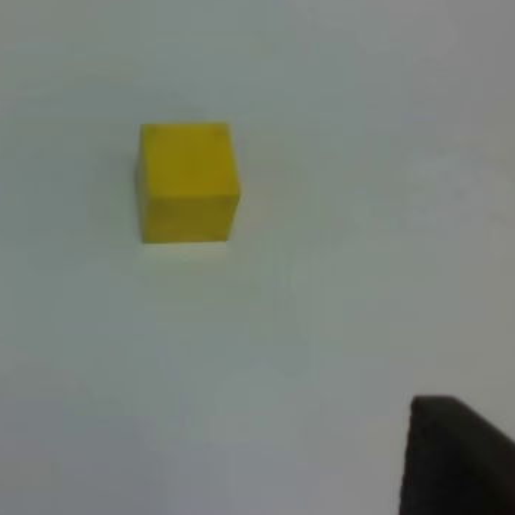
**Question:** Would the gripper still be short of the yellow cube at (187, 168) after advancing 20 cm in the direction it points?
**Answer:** Yes.

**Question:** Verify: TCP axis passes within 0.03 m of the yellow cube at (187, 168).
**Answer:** No.

